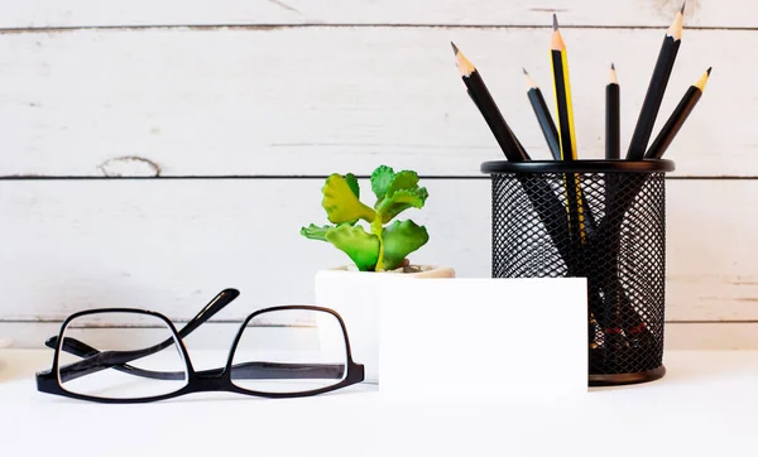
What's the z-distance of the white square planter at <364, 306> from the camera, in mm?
574 millimeters, roughly.
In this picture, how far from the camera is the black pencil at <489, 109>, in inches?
I'd say 22.5 inches.
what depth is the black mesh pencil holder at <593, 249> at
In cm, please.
Somewhere near 56.4 centimeters.
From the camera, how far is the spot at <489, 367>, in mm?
The depth is 538 millimeters.
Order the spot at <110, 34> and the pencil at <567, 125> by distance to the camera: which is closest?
The pencil at <567, 125>, I think.
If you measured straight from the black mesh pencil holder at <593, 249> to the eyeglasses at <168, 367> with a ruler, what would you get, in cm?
Straight line: 21.5 centimeters.
